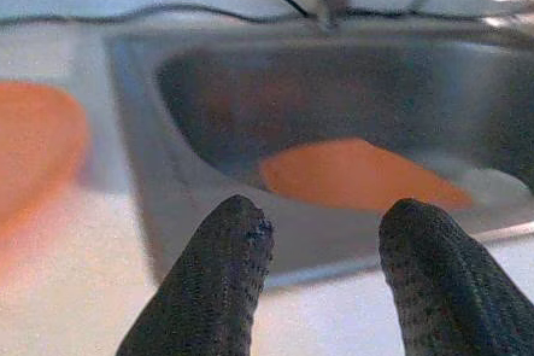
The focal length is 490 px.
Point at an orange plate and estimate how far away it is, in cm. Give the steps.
Position in the image: (354, 174)
Edges: (261, 164), (450, 183)
Apparent size = √((450 − 261)² + (183 − 164)²) = 190 px
Real size ≈ 19.7 cm
Depth = focal length × real size ÷ apparent size = 490 × 19.7 ÷ 190 = 50.8 cm
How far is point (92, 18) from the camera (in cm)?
51.8
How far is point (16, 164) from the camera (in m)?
0.24
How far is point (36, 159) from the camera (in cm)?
24.4
